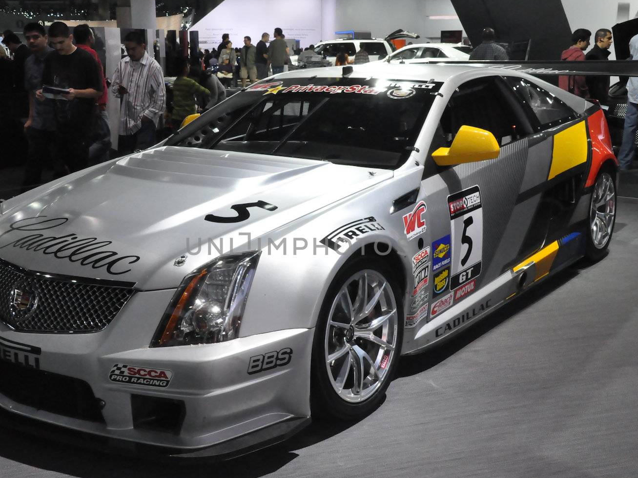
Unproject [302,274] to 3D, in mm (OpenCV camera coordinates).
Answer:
(-53, 117, 2376)

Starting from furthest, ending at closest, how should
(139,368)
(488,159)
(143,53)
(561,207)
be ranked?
(143,53) → (561,207) → (488,159) → (139,368)

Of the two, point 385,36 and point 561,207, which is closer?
point 561,207

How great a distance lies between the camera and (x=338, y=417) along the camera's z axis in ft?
8.63

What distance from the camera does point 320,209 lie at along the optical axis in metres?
2.63

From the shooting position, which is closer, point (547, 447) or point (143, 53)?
point (547, 447)

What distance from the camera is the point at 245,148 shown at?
3.46m

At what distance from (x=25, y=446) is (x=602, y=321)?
288 cm

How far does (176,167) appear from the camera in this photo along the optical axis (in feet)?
10.4

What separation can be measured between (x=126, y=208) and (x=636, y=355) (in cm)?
243

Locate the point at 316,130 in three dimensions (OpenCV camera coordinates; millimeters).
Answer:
(-12, -507, 3370)

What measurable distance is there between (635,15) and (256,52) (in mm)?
8340

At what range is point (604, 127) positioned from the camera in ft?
15.6

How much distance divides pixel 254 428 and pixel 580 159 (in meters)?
2.83

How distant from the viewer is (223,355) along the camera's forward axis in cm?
217

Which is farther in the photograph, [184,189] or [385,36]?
[385,36]

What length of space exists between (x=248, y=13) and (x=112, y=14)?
809 cm

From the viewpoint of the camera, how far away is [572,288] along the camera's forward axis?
4367 mm

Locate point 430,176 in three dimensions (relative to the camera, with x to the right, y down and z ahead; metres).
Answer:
(0.47, -0.27, 3.06)

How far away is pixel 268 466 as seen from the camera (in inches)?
96.5

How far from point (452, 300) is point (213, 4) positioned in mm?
22163

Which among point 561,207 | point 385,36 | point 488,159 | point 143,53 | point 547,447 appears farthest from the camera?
point 385,36

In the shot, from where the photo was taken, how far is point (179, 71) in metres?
7.59
